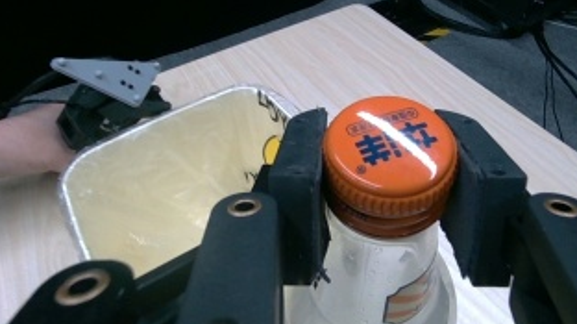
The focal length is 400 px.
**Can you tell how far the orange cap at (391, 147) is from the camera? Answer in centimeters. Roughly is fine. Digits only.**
8

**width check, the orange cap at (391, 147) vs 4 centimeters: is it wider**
No.

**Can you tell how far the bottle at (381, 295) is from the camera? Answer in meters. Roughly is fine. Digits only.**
0.09

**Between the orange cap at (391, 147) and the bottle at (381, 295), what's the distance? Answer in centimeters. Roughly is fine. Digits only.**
3

